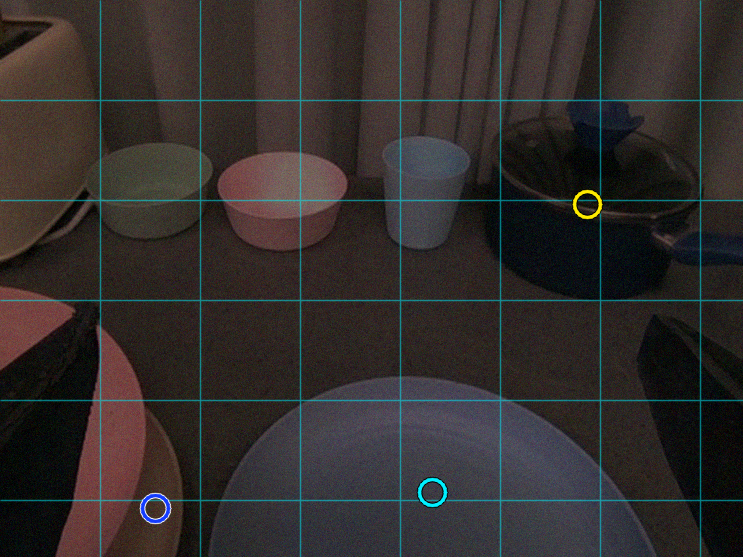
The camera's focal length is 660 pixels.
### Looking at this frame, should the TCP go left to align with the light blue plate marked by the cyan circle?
No

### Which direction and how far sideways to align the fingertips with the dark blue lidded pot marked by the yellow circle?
Right by 20.1 centimeters

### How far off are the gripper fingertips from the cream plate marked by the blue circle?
30.5 centimeters

